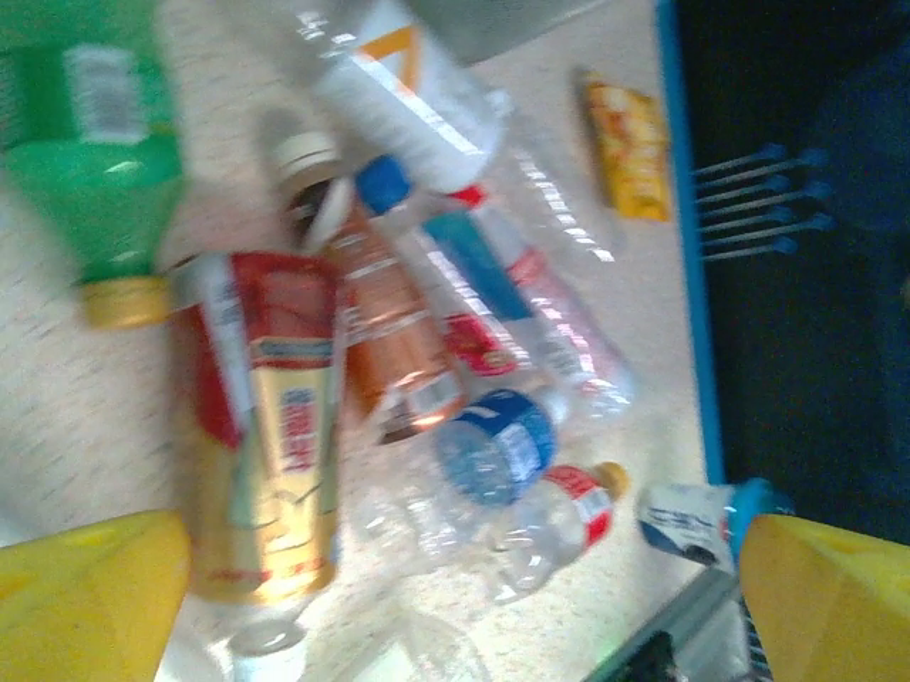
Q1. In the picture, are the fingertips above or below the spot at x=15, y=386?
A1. below

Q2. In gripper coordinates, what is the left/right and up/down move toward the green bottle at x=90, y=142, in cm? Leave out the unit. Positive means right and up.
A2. (-12.6, 4.8)

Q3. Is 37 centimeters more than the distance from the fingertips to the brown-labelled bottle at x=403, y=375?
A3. yes

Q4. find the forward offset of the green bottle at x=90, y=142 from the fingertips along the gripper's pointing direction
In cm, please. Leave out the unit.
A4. 12.4

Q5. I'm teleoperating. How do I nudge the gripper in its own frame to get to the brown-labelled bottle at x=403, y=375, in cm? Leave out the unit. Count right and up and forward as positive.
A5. (-3.0, -6.6, 16.6)

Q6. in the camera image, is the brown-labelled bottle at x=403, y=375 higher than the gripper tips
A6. yes

